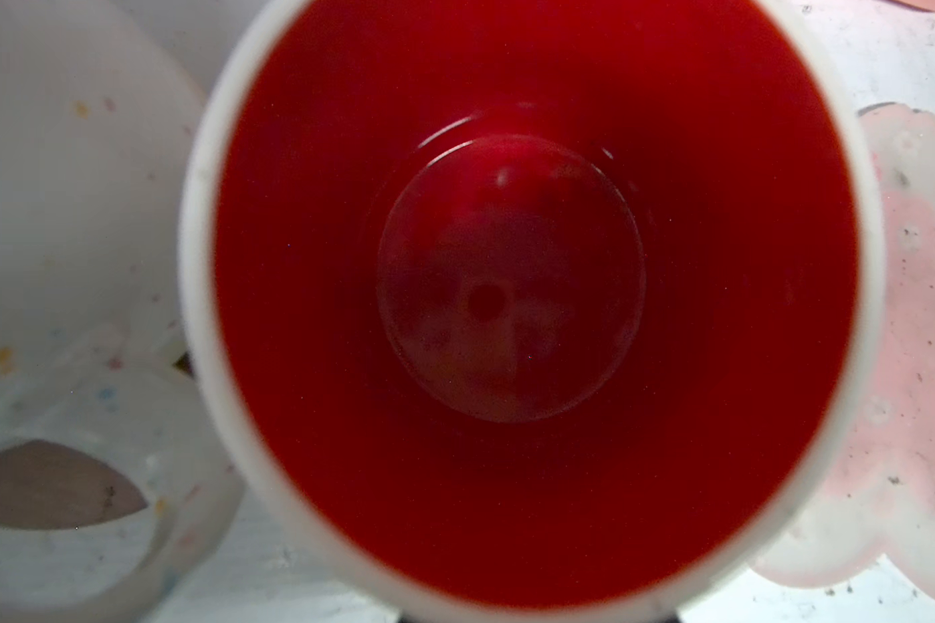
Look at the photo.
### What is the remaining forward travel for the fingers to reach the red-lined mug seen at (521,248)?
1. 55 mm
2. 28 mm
1.

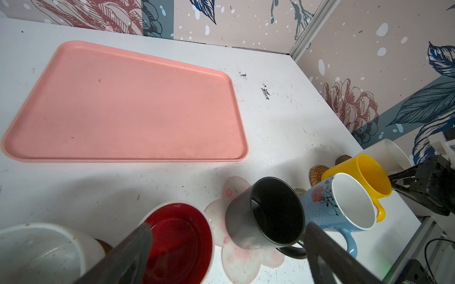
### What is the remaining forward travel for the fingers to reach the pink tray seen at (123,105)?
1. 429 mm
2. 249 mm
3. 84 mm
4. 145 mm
2.

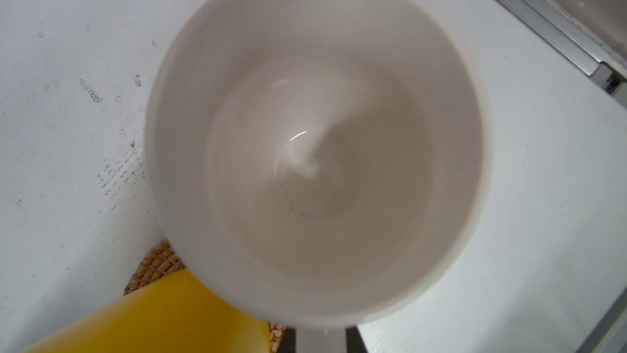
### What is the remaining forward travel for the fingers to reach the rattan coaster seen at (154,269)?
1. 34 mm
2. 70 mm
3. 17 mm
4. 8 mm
2.

